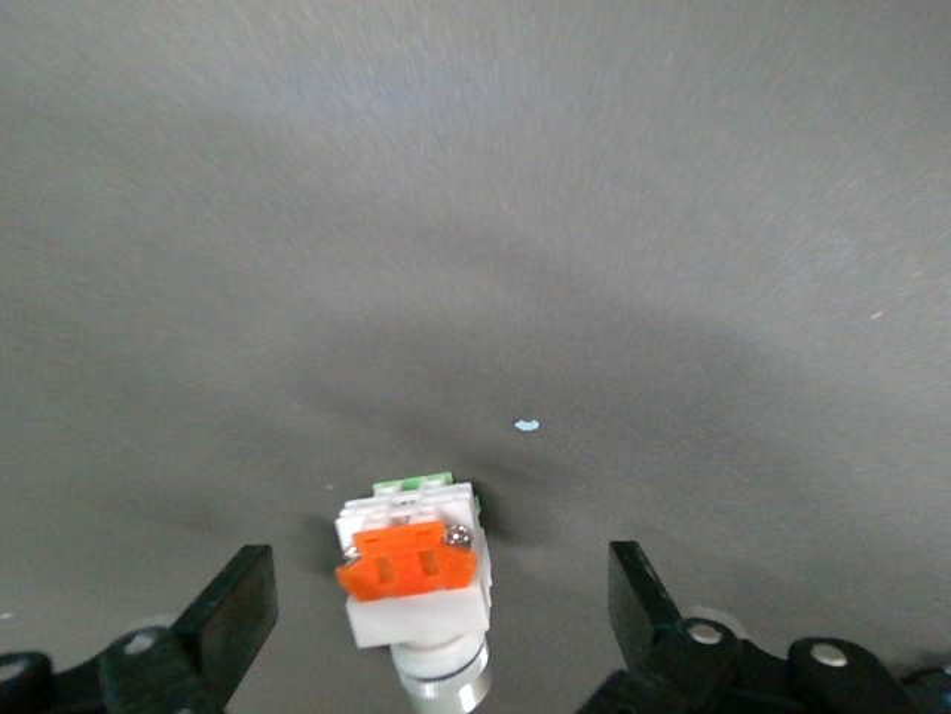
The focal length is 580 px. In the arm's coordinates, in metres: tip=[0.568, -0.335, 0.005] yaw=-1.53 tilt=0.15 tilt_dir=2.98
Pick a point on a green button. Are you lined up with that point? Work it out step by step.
Green button: pixel (413, 574)
Going straight down, the gripper lands at: (443, 581)
Gap right in the picture ≈ -0.006 m
Gap up in the picture ≈ 0.012 m
Picture right, in the arm's axes = (cos(yaw), sin(yaw)) = (cos(-1.53), sin(-1.53)) = (0.041, -0.999)
Picture up, in the arm's axes = (-sin(yaw), cos(yaw)) = (0.999, 0.041)
Move = gap right · picture right + gap up · picture up = -0.006 · (0.041, -0.999) + 0.012 · (0.999, 0.041) = (0.012, 0.006) m
New position = tip + move = (0.568, -0.335) + (0.012, 0.006) = (0.580, -0.329) m
Length of the move = √(0.012² + 0.006²) = 0.013 m
Lined up (within 0.02 m)? 0.013 < 0.02, so yes
